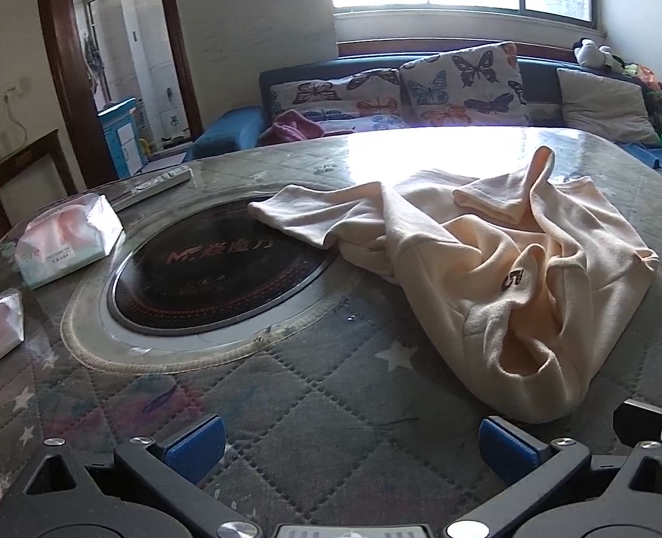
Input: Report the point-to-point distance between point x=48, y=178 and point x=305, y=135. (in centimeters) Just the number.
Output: 169.7
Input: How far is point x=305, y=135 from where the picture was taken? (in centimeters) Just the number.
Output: 154.4
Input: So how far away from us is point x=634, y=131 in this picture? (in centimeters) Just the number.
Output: 149.7
